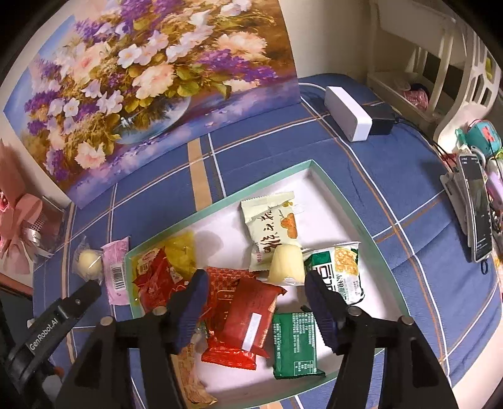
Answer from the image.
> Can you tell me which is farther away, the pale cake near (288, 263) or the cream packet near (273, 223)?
the cream packet
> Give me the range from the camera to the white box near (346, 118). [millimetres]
249 mm
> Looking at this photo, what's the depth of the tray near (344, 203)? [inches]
7.9 in
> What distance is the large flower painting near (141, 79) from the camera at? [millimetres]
212 mm
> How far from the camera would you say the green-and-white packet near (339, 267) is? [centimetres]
17.0 cm
